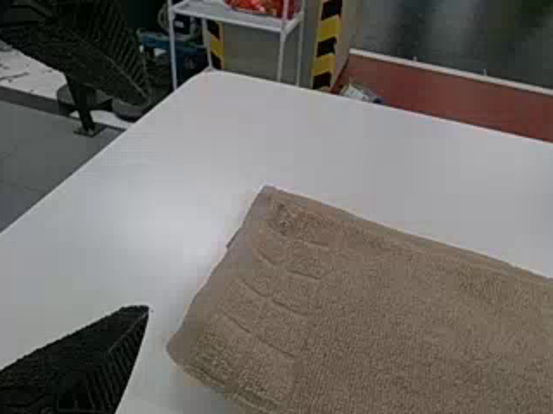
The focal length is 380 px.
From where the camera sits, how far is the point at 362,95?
6.409 ft

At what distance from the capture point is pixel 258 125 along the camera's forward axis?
0.416 metres

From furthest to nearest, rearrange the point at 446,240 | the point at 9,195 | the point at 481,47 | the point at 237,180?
the point at 481,47, the point at 9,195, the point at 237,180, the point at 446,240

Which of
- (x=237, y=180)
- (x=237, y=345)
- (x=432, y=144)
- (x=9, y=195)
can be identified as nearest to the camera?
(x=237, y=345)

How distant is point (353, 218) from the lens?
31.1cm

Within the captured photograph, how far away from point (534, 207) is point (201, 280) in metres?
0.309

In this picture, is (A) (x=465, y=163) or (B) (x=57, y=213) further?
(A) (x=465, y=163)

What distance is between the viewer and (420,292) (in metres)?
0.261

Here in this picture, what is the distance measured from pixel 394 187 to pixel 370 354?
0.172 metres

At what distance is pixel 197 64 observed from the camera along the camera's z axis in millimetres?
2326

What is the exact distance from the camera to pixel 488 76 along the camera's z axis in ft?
8.585

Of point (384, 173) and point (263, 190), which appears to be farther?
point (384, 173)

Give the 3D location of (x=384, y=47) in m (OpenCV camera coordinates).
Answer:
(0.865, -1.279, 2.926)

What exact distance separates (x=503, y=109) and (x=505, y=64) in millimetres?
861

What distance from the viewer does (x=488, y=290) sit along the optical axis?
0.865 feet

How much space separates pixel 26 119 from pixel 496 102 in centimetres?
269.9

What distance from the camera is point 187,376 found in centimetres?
21.6

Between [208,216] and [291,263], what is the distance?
3.20 inches

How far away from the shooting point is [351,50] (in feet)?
9.319

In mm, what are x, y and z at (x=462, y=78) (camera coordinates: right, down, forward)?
(1325, -919, 2571)

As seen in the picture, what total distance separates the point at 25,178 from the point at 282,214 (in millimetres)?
1684

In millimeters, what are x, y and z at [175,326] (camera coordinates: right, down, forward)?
(-63, 75, 238)

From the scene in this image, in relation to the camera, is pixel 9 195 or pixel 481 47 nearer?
pixel 9 195
